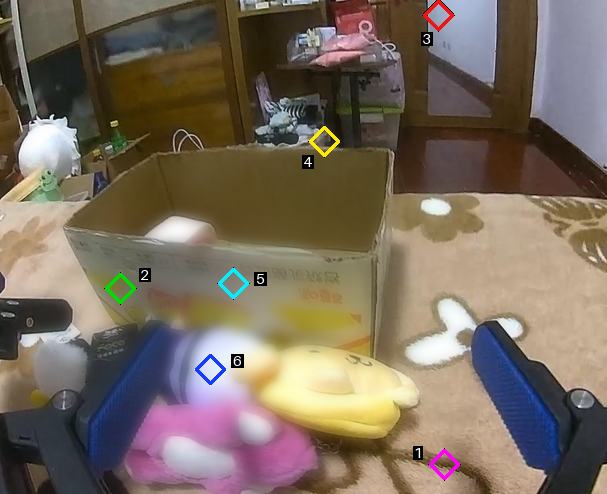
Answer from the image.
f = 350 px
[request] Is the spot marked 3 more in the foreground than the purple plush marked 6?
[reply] nope
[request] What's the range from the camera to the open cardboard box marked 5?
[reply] 20.7 centimeters
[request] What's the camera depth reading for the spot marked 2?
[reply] 25.4 centimeters
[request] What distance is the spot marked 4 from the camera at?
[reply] 134.5 centimeters
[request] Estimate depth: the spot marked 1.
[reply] 17.1 centimeters
